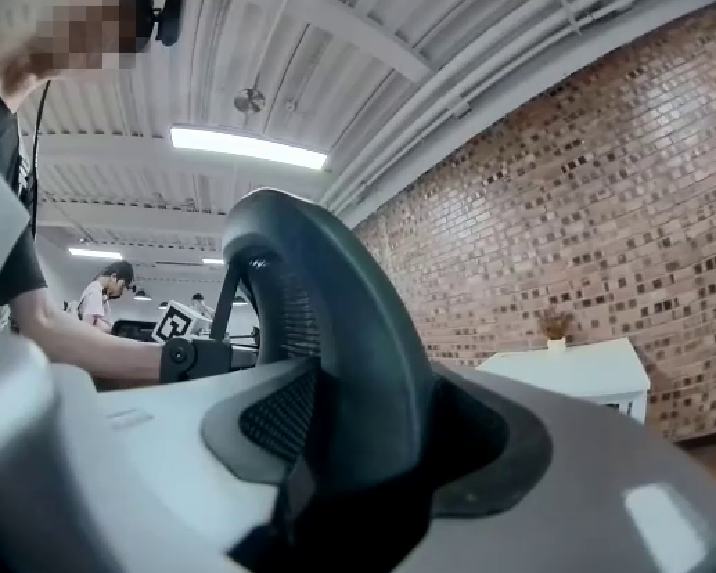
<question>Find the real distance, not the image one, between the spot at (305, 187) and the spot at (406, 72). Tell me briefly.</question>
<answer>Around 2.063 m, point to point.</answer>
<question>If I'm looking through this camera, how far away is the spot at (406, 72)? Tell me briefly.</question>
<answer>Depth: 1.275 m.</answer>
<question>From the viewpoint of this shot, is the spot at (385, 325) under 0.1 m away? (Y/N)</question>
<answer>Y.</answer>
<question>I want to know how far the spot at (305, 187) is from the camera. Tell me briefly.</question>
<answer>2.883 m or so.</answer>
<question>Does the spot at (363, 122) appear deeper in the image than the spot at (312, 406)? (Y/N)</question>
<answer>Y.</answer>
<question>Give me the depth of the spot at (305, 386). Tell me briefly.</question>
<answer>0.092 m or so.</answer>
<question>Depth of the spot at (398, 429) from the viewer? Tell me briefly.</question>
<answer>About 0.079 m from the camera.</answer>
